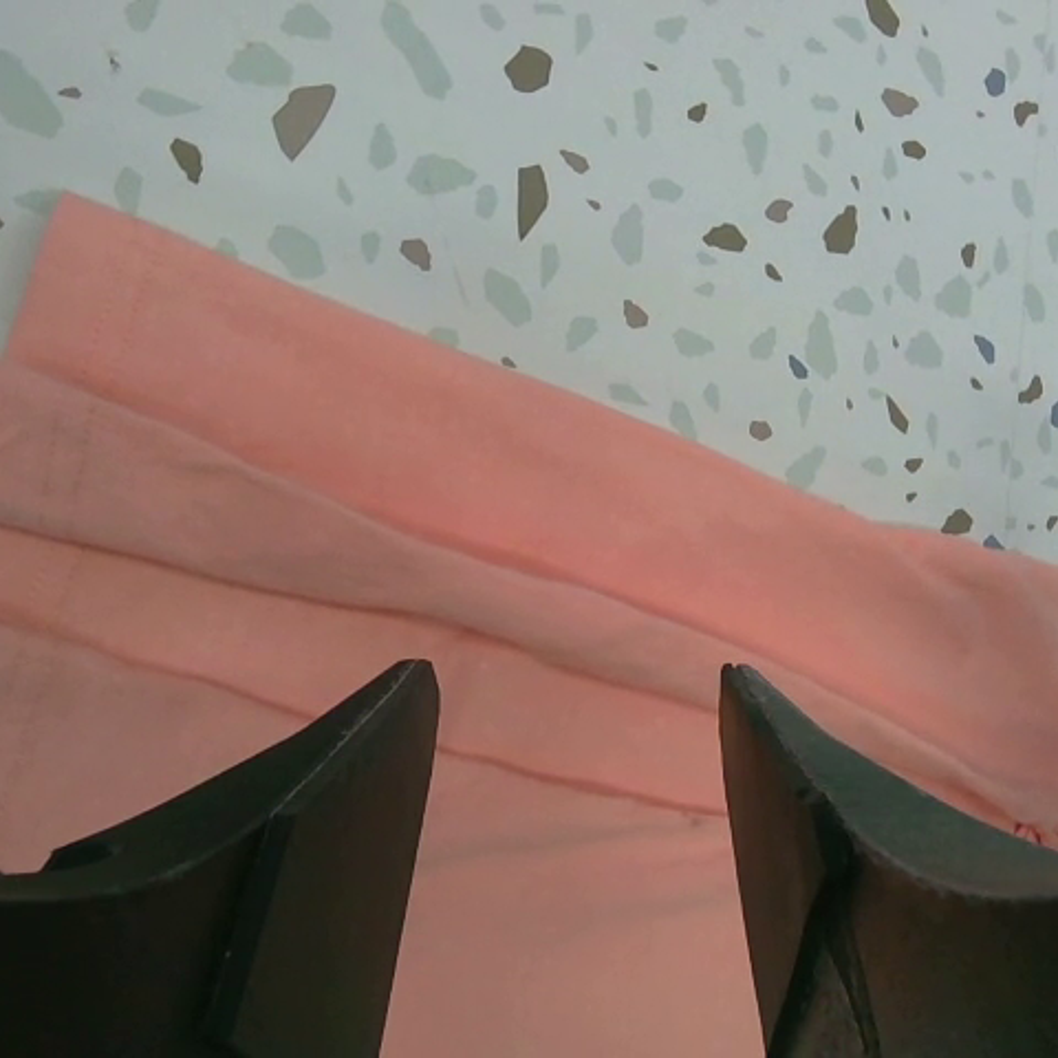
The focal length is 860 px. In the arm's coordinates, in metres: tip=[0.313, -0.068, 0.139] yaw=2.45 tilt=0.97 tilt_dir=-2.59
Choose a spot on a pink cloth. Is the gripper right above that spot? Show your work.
Pink cloth: at (239, 494)
Going straight down, the gripper lands at: (409, 636)
Error right in the image ≈ -0.050 m
Error up in the image ≈ 0.040 m
Image right, in the arm's axes = (cos(yaw), sin(yaw)) = (cos(2.45), sin(2.45)) = (-0.770, 0.638)
Image up, in the arm's axes = (-sin(yaw), cos(yaw)) = (-0.638, -0.770)
Move = error right × image right + error up × image up = -0.050 × (-0.770, 0.638) + 0.040 × (-0.638, -0.770) = (0.013, -0.063) m
New position = tip + move = (0.313, -0.068) + (0.013, -0.063) = (0.326, -0.131) m
Length of the move = √(0.013² + (-0.063)²) = 0.064 m
Lined up (within 0.02 m)? 0.064 ≥ 0.02, so no
